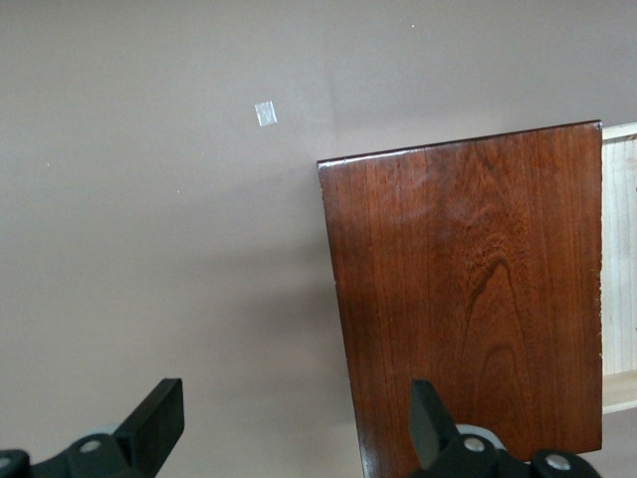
(1) Is the gripper currently to the right of the box at (468, 289), so that it must move left? (Y/N)
Solution: N.
(2) tcp to the box at (468, 289) along the approach axis, how far
Tell me briefly.
Solution: Approx. 20.2 cm.
(3) In the gripper's own coordinates, how far up or down is the box at (468, 289) from its approach axis? Tell me briefly.
Solution: Jog 0.1 cm up.
